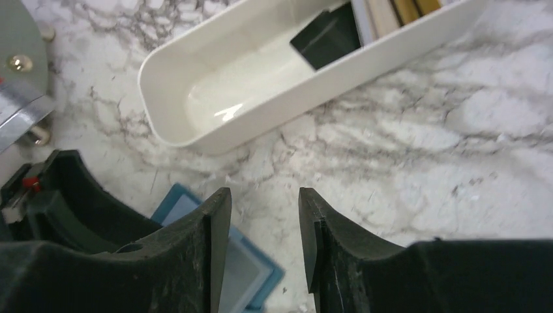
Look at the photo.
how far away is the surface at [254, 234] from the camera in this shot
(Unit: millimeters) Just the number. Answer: 307
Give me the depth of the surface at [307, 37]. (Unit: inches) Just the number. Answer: 12.4
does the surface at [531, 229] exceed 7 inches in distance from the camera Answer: yes
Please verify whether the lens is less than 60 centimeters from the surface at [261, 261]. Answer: yes
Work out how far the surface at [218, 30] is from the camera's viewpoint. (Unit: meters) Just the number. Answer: 0.274
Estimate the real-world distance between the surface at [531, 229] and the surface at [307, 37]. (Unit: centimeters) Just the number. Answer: 28.6
